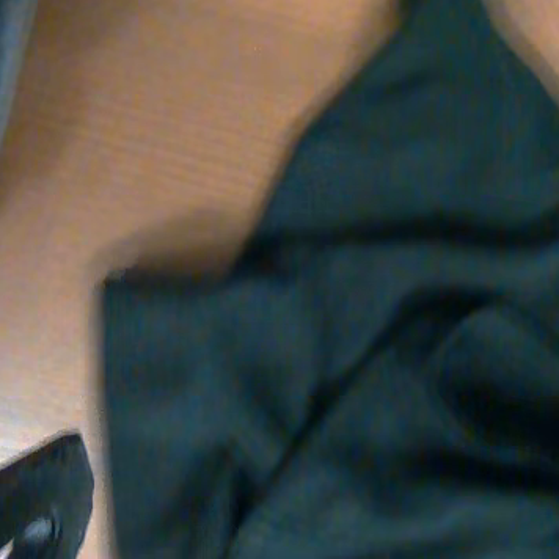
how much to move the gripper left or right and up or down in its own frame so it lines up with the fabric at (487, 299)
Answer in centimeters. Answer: Move 8.1 cm right and 6.2 cm down.
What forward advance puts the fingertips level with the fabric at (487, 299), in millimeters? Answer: About 176 mm, forward only.
